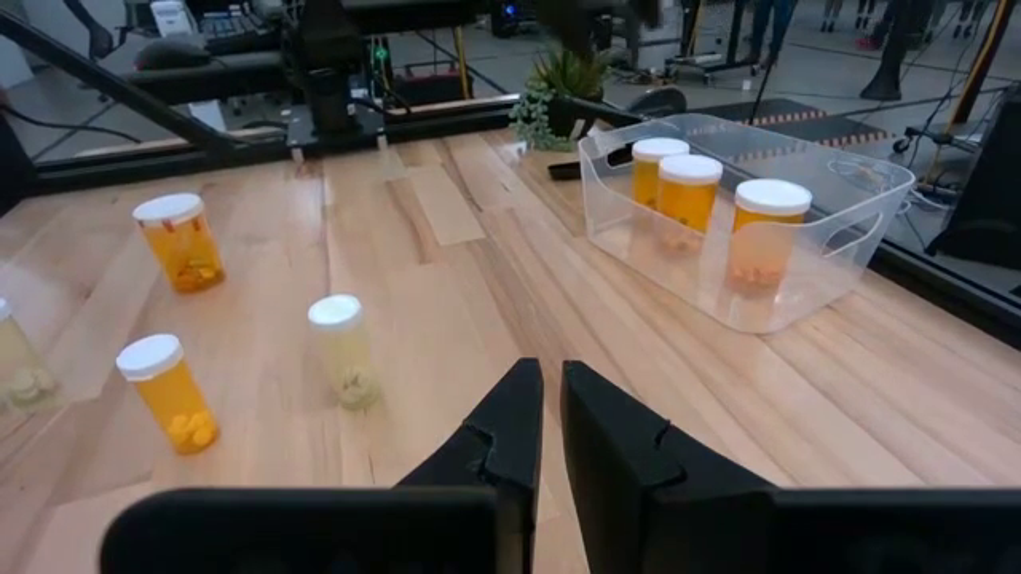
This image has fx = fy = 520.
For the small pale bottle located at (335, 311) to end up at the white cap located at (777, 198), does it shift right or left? right
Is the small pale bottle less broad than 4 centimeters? yes
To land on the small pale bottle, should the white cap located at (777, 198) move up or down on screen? down
